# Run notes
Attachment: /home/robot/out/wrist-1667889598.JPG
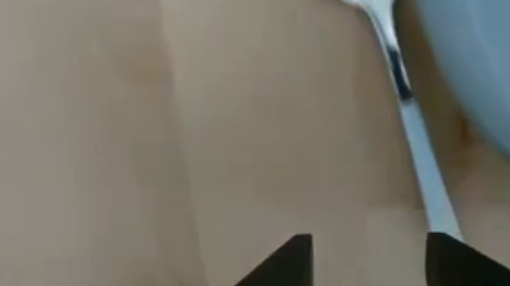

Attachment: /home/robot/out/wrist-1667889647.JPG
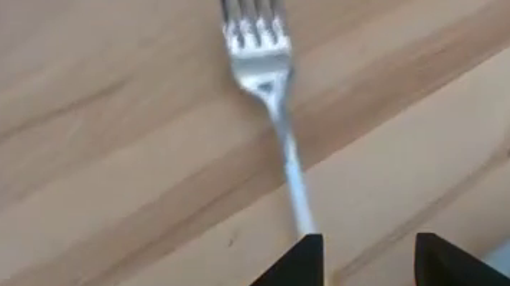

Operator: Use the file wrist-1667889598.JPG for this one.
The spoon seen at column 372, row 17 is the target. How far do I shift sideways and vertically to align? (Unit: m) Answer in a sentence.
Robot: Go 0.002 m to the right and 0.051 m up.
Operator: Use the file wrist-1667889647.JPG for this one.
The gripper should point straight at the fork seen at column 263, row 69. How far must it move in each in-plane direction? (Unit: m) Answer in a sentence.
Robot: Shift 0.038 m to the left and 0.024 m up.
